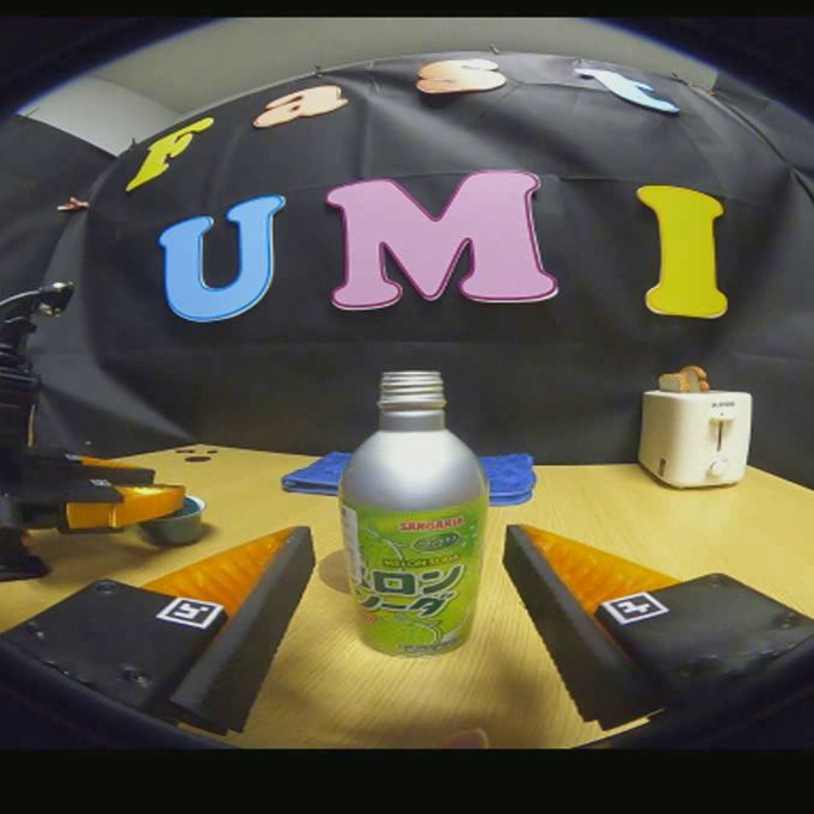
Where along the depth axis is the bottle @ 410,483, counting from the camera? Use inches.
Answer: 5.8 in.
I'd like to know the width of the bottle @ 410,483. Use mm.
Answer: 66 mm.
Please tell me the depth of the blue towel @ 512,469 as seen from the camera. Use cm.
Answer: 50.3 cm.
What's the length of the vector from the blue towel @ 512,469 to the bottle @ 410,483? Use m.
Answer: 0.393 m.
